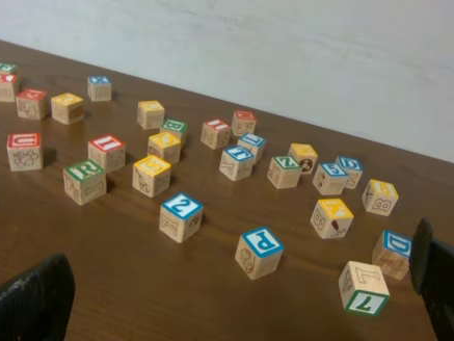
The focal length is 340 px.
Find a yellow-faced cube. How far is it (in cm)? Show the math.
Position in the image: (332, 217)
Opposite edges: (311, 218), (352, 218)
Apparent span = 352 - 311 = 41 px
Physical span ~ 4.4 cm
Distance from the camera = focal length * physical span / apparent span = 340 * 4.4 / 41 = 36.5 cm
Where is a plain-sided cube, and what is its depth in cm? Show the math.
Position in the image: (362, 285)
Opposite edges: (339, 284), (389, 292)
Apparent span = sqrt((389 - 339)**2 + (292 - 284)**2) = 51 px
Physical span ~ 4.2 cm
Distance from the camera = focal length * physical span / apparent span = 340 * 4.2 / 51 = 28.0 cm
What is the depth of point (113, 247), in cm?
30.1
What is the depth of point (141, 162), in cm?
36.6
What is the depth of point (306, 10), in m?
0.530
